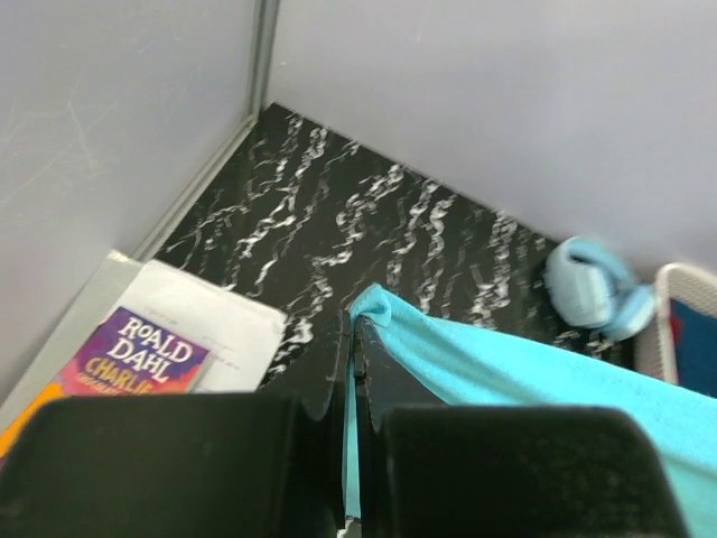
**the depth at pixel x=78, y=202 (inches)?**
18.4in.

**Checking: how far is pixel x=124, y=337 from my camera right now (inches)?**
Maybe 20.3in.

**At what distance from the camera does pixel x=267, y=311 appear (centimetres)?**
61.4cm.

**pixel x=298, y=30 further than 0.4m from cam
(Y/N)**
Y

